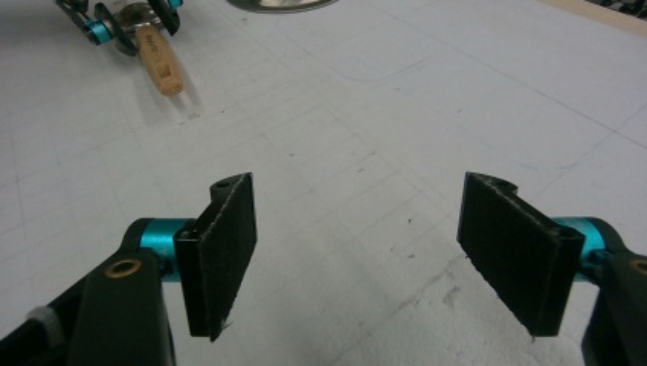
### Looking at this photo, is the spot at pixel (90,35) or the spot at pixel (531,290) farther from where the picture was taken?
Farther: the spot at pixel (90,35)

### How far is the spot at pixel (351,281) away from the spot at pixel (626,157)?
18.2cm

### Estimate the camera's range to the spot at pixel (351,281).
Looks like 15.6cm.

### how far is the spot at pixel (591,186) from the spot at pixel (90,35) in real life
I'd say 35.5cm.

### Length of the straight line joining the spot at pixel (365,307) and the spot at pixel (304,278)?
3.1cm or so.

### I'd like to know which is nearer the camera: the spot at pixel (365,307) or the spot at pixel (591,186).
The spot at pixel (365,307) is closer to the camera.

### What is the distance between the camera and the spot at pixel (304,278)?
Roughly 15.8cm.

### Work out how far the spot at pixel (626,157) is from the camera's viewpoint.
It's 19.6cm away.

